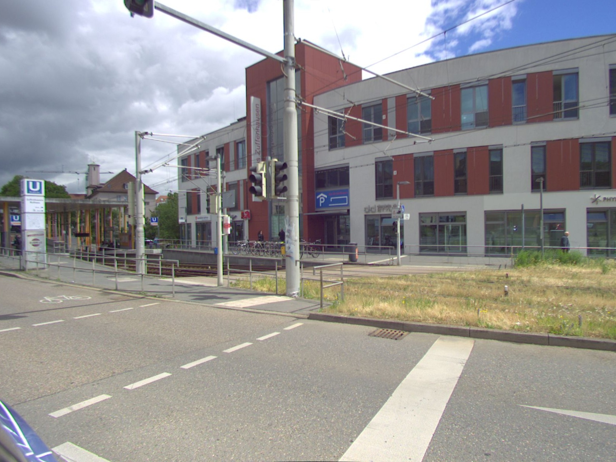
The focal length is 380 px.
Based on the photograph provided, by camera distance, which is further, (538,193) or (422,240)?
(422,240)

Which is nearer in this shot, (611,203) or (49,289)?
(49,289)

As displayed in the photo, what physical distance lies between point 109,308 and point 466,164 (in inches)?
854

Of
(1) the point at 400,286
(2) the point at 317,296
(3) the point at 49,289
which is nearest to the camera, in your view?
(2) the point at 317,296

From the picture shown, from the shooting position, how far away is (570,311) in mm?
7768

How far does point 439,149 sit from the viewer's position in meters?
24.6

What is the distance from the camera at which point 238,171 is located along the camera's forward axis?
38.4 meters

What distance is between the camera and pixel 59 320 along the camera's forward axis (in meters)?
7.77

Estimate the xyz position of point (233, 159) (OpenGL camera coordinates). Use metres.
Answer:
(-7.52, 7.04, -38.95)

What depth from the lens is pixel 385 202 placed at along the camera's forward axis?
26625 mm

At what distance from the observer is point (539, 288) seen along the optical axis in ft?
34.7

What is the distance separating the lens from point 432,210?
2489cm

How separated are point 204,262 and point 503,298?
24401 millimetres

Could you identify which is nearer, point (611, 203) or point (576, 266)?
point (576, 266)

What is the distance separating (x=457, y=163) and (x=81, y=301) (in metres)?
21.7

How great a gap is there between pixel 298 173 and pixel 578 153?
19878 millimetres

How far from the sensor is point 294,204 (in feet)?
31.4

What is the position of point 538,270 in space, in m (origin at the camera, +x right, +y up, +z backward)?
(9.46, -1.55, -15.55)

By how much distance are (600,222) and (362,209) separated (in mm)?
14222

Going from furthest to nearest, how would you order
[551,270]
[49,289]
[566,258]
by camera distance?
[566,258] > [551,270] > [49,289]

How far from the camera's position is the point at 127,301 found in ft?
33.7

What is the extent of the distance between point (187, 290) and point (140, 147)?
302 inches

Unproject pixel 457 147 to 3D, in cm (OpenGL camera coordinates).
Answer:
(946, 513, -2408)
